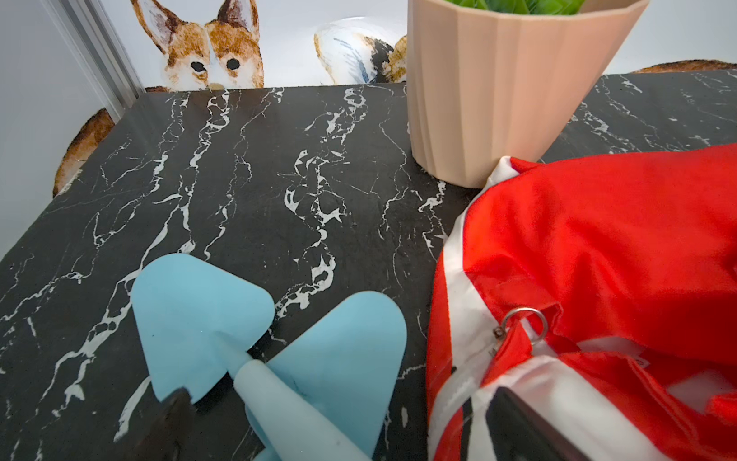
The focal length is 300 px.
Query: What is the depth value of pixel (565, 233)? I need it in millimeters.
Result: Roughly 184 millimeters from the viewpoint.
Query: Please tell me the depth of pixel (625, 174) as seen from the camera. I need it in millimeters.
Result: About 185 millimeters from the camera.
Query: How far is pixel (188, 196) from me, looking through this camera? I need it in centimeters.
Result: Pixel (188, 196) sits about 25.2 centimeters away.
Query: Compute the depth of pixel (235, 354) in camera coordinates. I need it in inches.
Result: Maybe 6.3 inches.
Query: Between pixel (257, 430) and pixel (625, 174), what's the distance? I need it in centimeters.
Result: I'd say 23.8 centimeters.
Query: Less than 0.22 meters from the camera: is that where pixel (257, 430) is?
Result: yep
